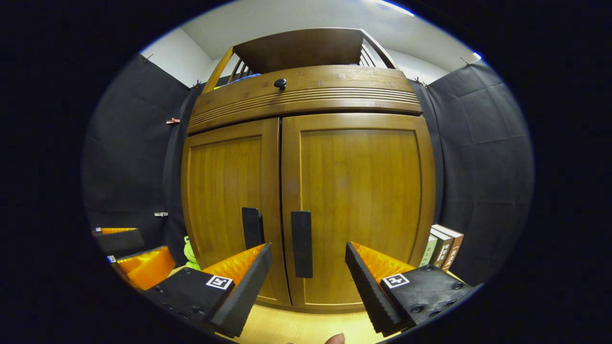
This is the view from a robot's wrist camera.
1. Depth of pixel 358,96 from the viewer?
Somewhere near 25.0 centimetres.
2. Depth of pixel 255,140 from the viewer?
Somewhere near 27.7 centimetres.
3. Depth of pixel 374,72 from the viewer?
Somewhere near 25.1 centimetres.
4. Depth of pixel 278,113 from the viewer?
Somewhere near 27.2 centimetres.
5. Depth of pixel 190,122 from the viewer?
Somewhere near 31.2 centimetres.
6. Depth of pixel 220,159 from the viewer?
Somewhere near 28.9 centimetres.
